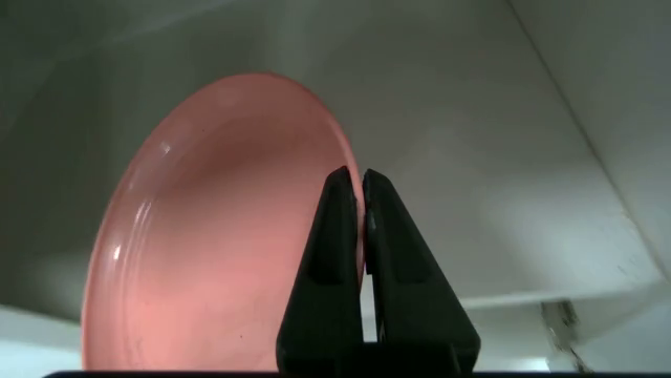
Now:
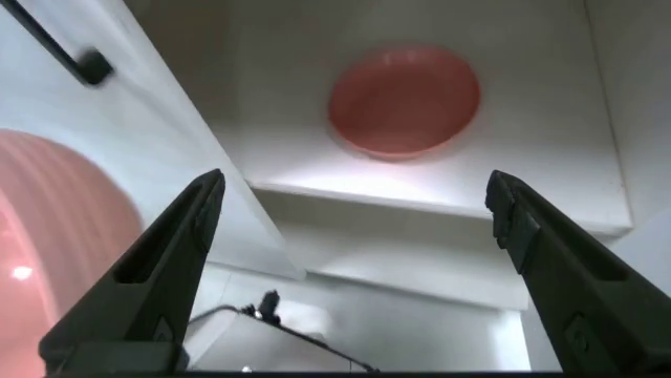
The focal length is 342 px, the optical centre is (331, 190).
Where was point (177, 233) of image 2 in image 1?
on the gripper
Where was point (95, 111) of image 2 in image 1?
out of view
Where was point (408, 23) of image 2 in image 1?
[295, 63]
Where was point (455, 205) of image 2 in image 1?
hidden
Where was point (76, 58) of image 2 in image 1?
out of view
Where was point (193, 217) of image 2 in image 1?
on the gripper
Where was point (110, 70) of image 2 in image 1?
out of view
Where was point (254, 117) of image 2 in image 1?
hidden
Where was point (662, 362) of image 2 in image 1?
on the gripper
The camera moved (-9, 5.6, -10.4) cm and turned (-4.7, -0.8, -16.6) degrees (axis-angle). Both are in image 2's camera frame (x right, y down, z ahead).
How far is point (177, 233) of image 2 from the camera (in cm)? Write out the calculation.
Same point in image 1: it moves with the camera, so can't triangulate
Depth ≈ 8.8 cm
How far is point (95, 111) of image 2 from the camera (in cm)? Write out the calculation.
Same point in image 1: out of view, so can't triangulate
Depth ≈ 29.4 cm
